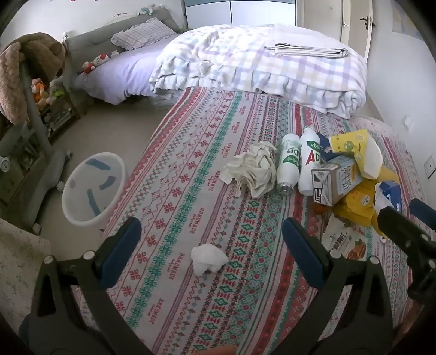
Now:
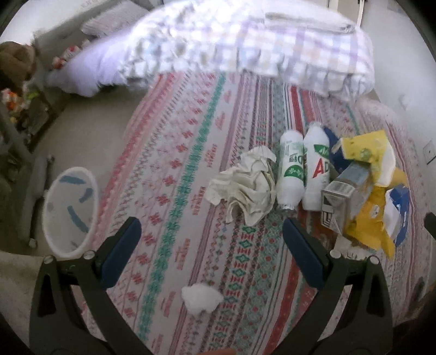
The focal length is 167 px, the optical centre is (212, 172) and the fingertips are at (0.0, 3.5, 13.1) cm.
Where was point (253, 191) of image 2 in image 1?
[258, 168]
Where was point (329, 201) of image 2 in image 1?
[317, 178]
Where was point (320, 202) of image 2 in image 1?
[312, 183]
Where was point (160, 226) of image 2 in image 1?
[179, 197]
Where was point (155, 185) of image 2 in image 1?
[179, 167]
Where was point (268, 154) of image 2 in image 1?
[271, 145]
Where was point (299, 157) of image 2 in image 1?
[295, 151]
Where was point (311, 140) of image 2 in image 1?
[304, 138]
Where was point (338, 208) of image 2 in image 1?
[325, 182]
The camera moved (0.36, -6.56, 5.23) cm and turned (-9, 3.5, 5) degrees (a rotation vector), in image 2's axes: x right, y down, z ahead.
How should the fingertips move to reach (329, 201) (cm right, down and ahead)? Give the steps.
Same point in image 1: (317, 178)
Lens distortion: too large to triangulate
Depth ≈ 14.9 cm
Right of the camera ≈ 12.9 cm
Down from the camera ≈ 3.2 cm
Offset = (right, down, depth) - fingertips = (12.9, 3.2, 14.9) - (0.0, 3.5, 13.1) = (12.9, -0.3, 1.8) cm
Is that point where the fingertips would close? no
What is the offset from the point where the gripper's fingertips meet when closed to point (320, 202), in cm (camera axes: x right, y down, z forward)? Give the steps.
Same point in image 1: (312, 183)
Lens distortion: too large to triangulate
Depth ≈ 17.1 cm
Right of the camera ≈ 13.3 cm
Down from the camera ≈ 3.7 cm
Offset = (right, down, depth) - fingertips = (13.3, 3.7, 17.1) - (0.0, 3.5, 13.1) = (13.3, 0.2, 4.0) cm
Is that point where the fingertips would close? no
